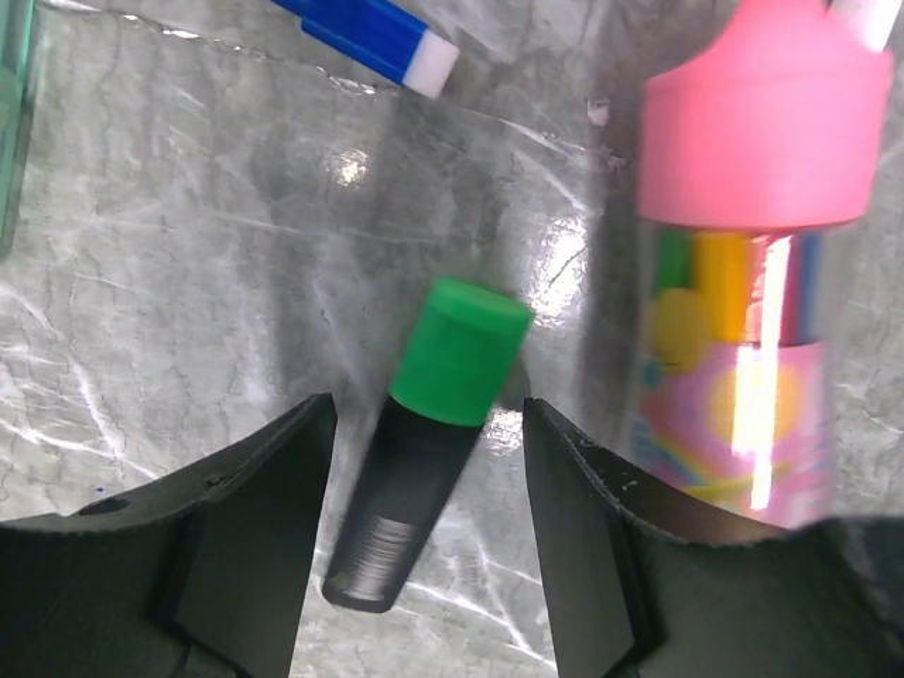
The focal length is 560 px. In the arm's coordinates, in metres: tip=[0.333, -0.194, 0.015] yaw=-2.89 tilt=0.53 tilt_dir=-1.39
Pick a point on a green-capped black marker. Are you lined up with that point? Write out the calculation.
Green-capped black marker: pixel (472, 328)
Spot straight below the gripper: (428, 408)
Offset right in the image ≈ 0.010 m
Offset up in the image ≈ 0.027 m
Image right, in the arm's axes = (cos(yaw), sin(yaw)) = (cos(-2.89), sin(-2.89)) = (-0.969, -0.249)
Image up, in the arm's axes = (-sin(yaw), cos(yaw)) = (0.249, -0.969)
Move = offset right × image right + offset up × image up = 0.010 × (-0.969, -0.249) + 0.027 × (0.249, -0.969) = (-0.003, -0.029) m
Target = tip + move = (0.333, -0.194) + (-0.003, -0.029) = (0.330, -0.223) m
Distance to move = √((-0.003)² + (-0.029)²) = 0.029 m
Lined up (within 0.02 m)? 0.029 ≥ 0.02, so no
